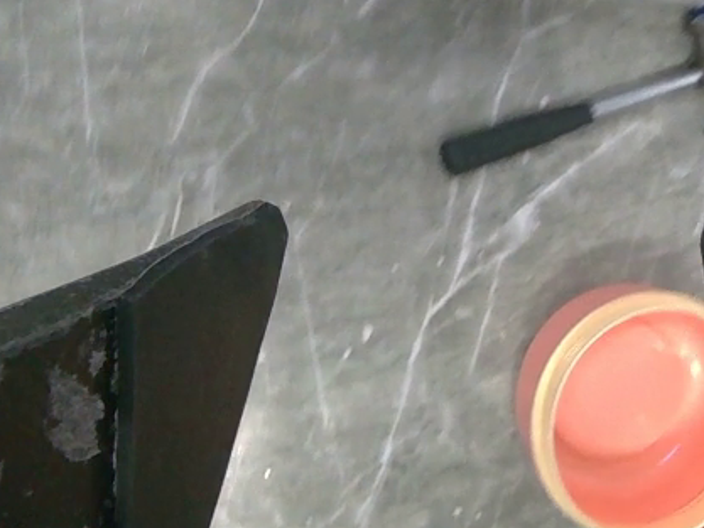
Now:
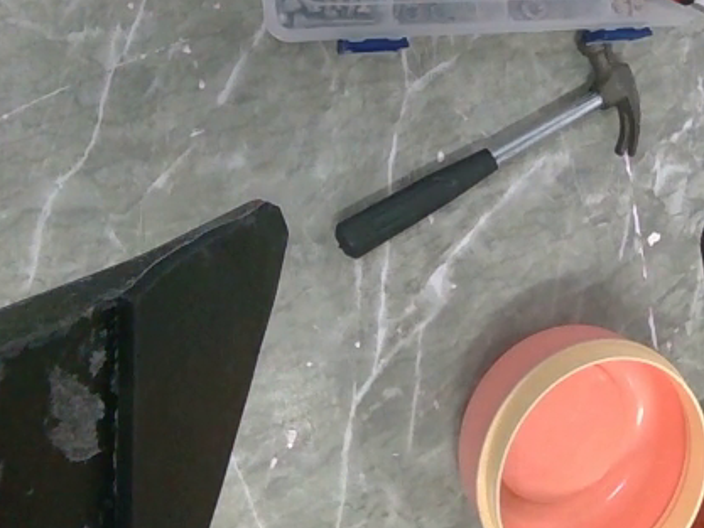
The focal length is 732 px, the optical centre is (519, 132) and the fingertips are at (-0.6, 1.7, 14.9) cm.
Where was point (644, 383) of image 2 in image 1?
[697, 352]
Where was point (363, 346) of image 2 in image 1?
[446, 263]
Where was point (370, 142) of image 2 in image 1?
[483, 76]
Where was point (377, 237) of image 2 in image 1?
[474, 161]
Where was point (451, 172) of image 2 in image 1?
[550, 118]
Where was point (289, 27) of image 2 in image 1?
out of view
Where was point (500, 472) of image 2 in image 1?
[552, 417]
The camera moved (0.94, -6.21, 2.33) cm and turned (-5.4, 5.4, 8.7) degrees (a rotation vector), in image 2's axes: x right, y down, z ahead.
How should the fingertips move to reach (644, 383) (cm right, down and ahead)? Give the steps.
Same point in image 1: (697, 352)
Lens distortion: small
With the camera's turn undone = (697, 352) rotated by (5.4, -5.4, -8.7) degrees = (647, 252)
Shift in y = 252 - 383 = -131 px
Pixels from centre = 252 - 132 = 120 px
Depth = (focal length × move down - pixels from centre × move ahead) / shift = (732 × (-6.21) - 120 × 2.33) / (-131) = (-4545.72 - 279.6) / (-131) = -4825.32 / (-131) = 36.8 cm
Right of the camera = (x - centre x) × depth / focal length = (644 - 519) × 36.8 / 732 = 6.3 cm
Down from the camera = (y - centre y) × depth / focal length = (383 - 132) × 36.8 / 732 = 12.6 cm
Offset = (right, down, depth) - fingertips = (6.3, 12.6, 36.8) - (-0.6, 1.7, 14.9) = (6.9, 10.9, 21.9) cm
Between the fingers? no
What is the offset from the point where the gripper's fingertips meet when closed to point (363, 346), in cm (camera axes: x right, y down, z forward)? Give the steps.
Same point in image 1: (446, 263)
Lens distortion: small
With the camera's turn undone = (446, 263) rotated by (5.4, -5.4, -8.7) degrees = (393, 209)
Shift in y = 209 - 346 = -137 px
Pixels from centre = 209 - 132 = 77 px
Depth = (focal length × move down - pixels from centre × move ahead) / shift = (732 × (-6.21) - 77 × 2.33) / (-137) = (-4545.72 - 179.41) / (-137) = -4725.13 / (-137) = 34.5 cm
Right of the camera = (x - centre x) × depth / focal length = (363 - 519) × 34.5 / 732 = -7.4 cm
Down from the camera = (y - centre y) × depth / focal length = (346 - 132) × 34.5 / 732 = 10.1 cm
Offset = (right, down, depth) - fingertips = (-7.4, 10.1, 34.5) - (-0.6, 1.7, 14.9) = (-6.8, 8.4, 19.6) cm
Between the fingers? no
